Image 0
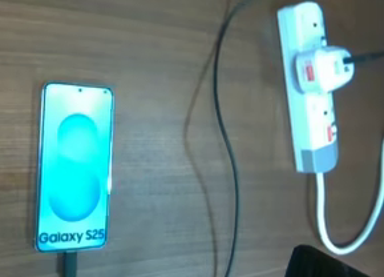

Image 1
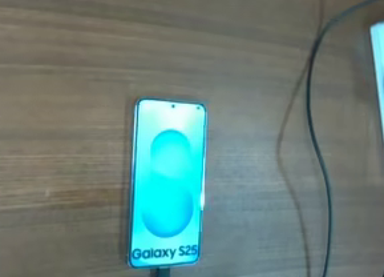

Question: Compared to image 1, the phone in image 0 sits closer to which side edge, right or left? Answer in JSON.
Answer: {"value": "left"}

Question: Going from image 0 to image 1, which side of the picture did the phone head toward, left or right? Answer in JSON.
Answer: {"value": "right"}

